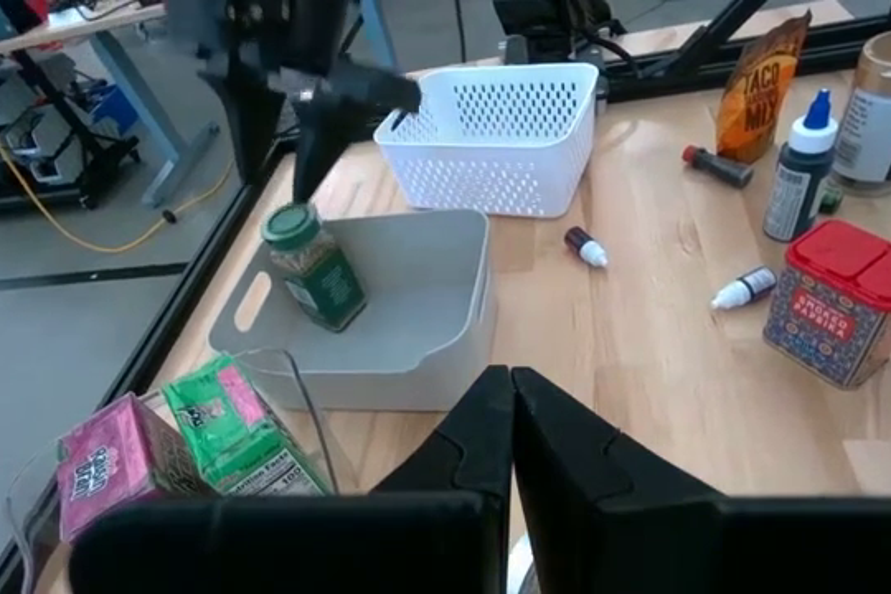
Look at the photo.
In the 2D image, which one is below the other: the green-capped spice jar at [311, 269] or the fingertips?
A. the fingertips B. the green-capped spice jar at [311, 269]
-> A
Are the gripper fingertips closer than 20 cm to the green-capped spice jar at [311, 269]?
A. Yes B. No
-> B
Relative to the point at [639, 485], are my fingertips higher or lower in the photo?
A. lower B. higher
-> B
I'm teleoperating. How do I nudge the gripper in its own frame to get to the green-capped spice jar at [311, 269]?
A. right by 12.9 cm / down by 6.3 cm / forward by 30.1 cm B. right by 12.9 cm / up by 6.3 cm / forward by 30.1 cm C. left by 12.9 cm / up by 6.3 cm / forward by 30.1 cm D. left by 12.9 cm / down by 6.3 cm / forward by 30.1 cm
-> D
